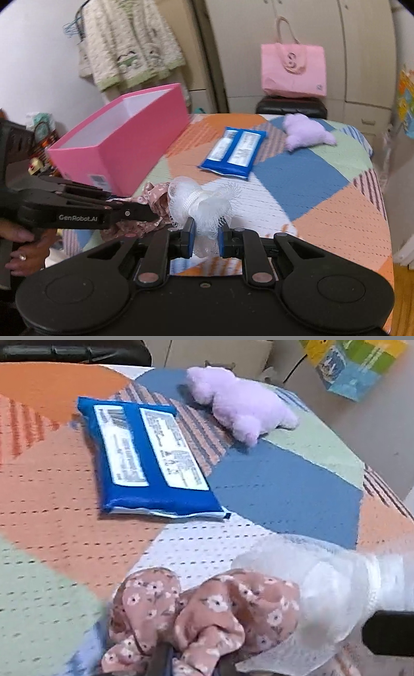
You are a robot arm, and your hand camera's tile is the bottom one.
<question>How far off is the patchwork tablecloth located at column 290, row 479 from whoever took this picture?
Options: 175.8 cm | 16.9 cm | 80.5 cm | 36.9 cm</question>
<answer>36.9 cm</answer>
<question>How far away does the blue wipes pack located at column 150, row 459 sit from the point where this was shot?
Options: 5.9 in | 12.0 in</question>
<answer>12.0 in</answer>
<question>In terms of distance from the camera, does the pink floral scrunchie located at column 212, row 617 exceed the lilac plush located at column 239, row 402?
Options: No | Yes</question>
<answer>No</answer>
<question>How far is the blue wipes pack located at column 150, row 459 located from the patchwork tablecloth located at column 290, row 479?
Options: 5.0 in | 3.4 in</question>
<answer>5.0 in</answer>
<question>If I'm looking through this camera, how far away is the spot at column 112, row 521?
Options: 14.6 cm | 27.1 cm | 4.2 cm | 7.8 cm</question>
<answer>27.1 cm</answer>
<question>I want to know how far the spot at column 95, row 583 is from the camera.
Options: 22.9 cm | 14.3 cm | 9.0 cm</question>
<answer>22.9 cm</answer>
